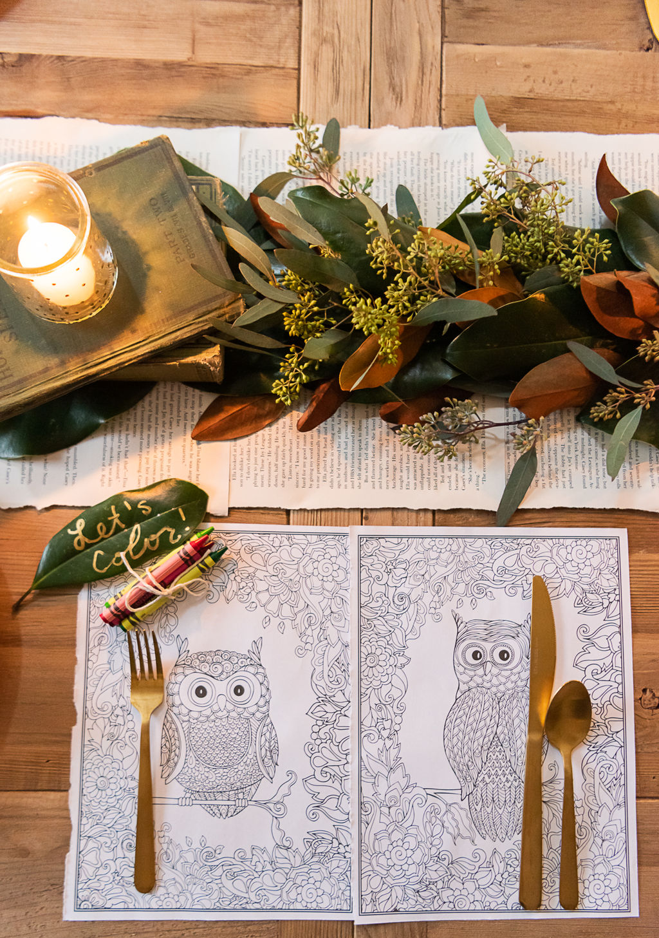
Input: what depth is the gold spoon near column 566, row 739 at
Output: approx. 53.8 centimetres
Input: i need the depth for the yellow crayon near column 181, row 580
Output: approx. 53.3 centimetres
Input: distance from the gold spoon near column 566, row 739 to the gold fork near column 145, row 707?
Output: approx. 29.8 centimetres
